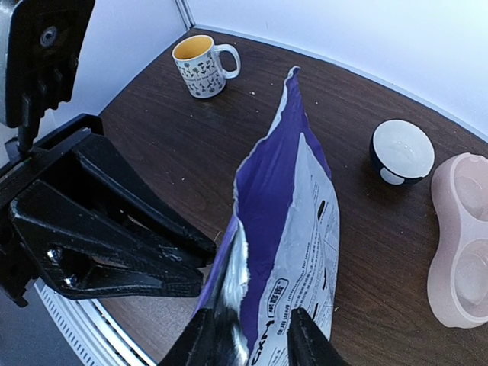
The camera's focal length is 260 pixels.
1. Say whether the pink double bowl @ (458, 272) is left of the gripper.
Nope
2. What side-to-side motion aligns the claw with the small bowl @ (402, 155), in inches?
Right by 11 inches
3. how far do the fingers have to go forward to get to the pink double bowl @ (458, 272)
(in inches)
6 inches
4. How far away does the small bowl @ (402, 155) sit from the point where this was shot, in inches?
16 inches
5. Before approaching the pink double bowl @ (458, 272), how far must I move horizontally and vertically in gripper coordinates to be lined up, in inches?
Right by 13 inches / down by 7 inches
